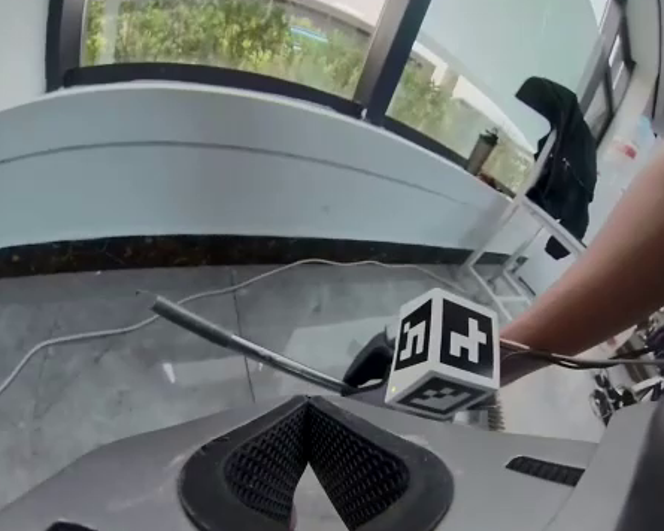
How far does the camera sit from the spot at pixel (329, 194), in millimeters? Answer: 519 millimeters
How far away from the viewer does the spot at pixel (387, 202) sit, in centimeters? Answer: 60.5 centimeters
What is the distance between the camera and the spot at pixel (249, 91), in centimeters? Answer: 51.2 centimeters
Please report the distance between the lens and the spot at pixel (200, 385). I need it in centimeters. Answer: 30.4 centimeters
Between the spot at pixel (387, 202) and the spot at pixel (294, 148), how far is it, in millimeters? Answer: 296 millimeters
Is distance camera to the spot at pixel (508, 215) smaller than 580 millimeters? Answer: no
